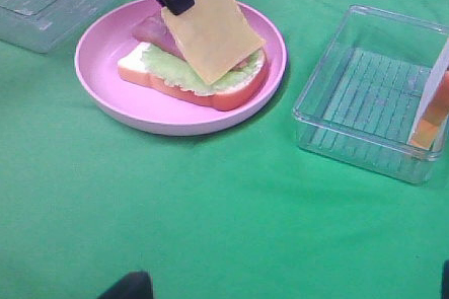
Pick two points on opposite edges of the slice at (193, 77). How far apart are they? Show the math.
Physical span ≈ 14.3 cm
Edges: (119, 73), (263, 81)
Apparent span = √((263 - 119)² + (81 - 73)²) = 144 px
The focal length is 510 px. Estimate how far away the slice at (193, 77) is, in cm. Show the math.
Depth = focal length · physical span / apparent span = 510 · 14.3 / 144 = 50.6 cm
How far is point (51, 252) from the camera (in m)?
0.386
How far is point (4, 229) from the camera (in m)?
0.397
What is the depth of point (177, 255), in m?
0.391
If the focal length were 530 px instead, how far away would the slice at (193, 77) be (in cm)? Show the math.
Depth = focal length · physical span / apparent span = 530 · 14.3 / 144 = 52.6 cm
